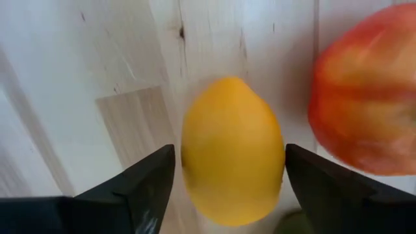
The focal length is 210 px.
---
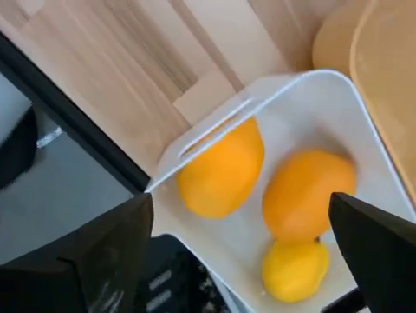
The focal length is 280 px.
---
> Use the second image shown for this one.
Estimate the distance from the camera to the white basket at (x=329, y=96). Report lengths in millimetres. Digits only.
173
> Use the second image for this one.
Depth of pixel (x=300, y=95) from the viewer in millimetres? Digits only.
209
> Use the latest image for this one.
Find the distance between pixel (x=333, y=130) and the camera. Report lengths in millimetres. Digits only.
206
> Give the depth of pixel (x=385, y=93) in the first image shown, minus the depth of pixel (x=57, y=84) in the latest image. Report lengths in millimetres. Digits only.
-123
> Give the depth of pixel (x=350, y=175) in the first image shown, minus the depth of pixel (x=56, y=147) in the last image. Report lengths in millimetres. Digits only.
-941
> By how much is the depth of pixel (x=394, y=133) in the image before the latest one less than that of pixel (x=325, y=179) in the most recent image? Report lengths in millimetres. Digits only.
111
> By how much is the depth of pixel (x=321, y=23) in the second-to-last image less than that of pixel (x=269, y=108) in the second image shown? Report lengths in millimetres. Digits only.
99
